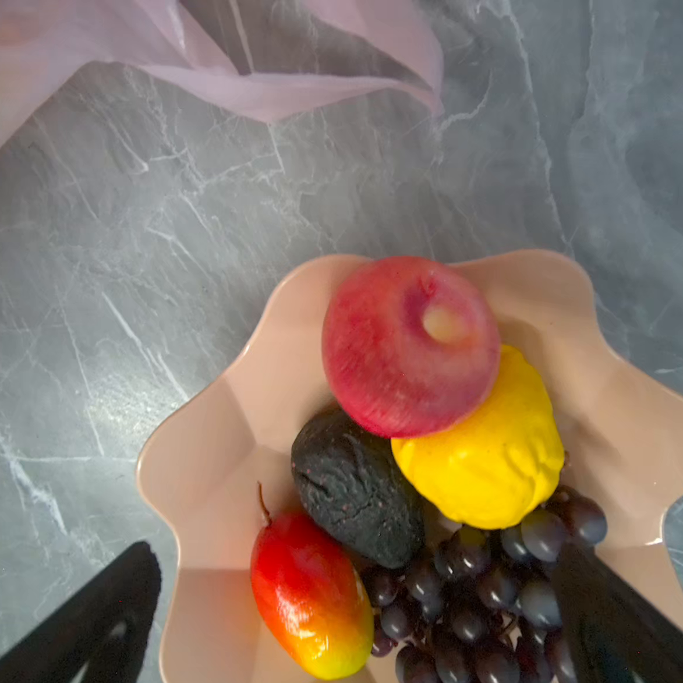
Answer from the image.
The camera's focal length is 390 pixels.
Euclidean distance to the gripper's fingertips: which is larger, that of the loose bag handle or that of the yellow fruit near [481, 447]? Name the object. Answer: The loose bag handle
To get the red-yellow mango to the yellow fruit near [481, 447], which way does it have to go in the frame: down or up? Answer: Up
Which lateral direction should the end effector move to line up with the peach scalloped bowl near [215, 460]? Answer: Left
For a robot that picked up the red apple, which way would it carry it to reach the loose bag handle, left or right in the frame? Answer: Left
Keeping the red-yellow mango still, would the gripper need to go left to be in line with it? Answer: Yes
